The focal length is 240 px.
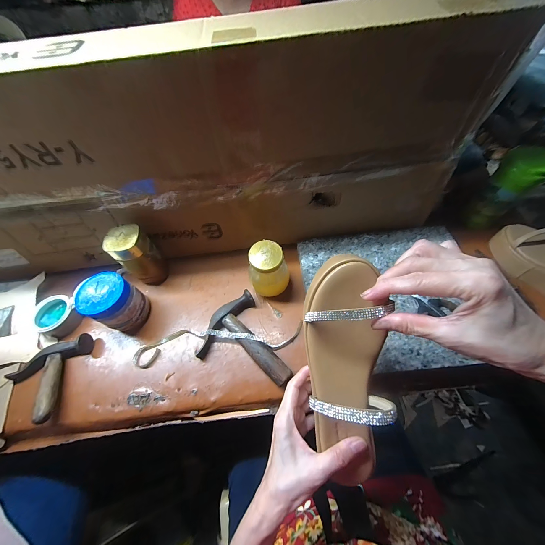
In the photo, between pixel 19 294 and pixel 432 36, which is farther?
pixel 19 294

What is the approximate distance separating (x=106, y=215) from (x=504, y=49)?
1.937 feet

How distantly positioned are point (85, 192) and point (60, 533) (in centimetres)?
53.7

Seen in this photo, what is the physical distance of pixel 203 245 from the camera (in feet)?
1.569

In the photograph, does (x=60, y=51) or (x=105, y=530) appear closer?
(x=60, y=51)

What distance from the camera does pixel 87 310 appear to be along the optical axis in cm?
35.1

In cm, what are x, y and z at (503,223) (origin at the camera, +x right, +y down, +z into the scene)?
(43.3, -9.3, 44.2)

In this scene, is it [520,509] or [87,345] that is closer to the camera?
[87,345]

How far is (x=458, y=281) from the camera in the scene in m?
0.173

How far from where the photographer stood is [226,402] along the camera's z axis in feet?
1.162

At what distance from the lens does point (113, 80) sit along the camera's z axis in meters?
0.249

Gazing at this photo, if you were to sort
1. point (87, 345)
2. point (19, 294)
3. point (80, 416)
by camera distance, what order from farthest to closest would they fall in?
1. point (19, 294)
2. point (87, 345)
3. point (80, 416)

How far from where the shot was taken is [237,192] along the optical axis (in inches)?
14.68

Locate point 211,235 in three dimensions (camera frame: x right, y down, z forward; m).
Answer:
(-0.118, -0.071, 0.455)

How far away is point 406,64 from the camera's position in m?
0.270

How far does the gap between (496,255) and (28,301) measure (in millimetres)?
888

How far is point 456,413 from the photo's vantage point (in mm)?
806

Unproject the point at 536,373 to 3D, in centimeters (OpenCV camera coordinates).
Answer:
(18.9, 7.2, 16.8)

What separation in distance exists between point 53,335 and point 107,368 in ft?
0.410

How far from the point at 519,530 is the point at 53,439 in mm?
1173

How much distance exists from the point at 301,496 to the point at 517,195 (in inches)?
21.82

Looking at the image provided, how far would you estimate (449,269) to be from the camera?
18.7 centimetres

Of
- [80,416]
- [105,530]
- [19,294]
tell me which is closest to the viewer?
[80,416]
